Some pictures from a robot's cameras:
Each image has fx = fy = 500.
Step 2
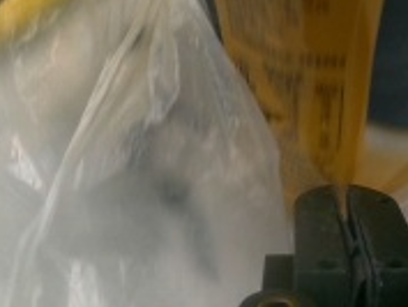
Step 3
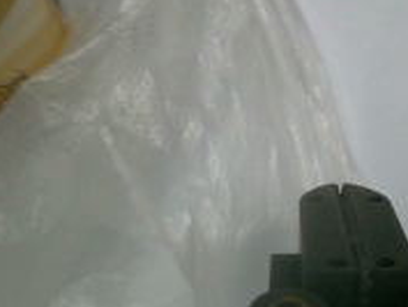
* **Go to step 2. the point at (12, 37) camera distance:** 0.199 m
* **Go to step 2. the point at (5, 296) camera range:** 0.182 m
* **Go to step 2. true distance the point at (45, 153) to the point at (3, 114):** 0.022 m
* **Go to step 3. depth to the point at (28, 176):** 0.108 m
